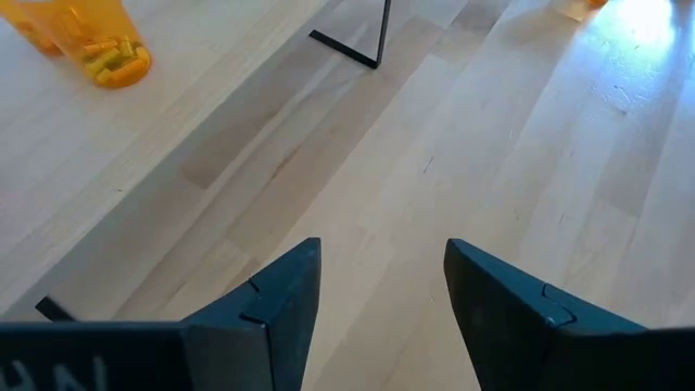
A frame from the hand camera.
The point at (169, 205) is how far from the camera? Roughly 0.339m.
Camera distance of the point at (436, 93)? Roughly 0.410m.
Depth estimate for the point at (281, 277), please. Roughly 0.078m.
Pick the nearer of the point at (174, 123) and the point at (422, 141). The point at (174, 123).
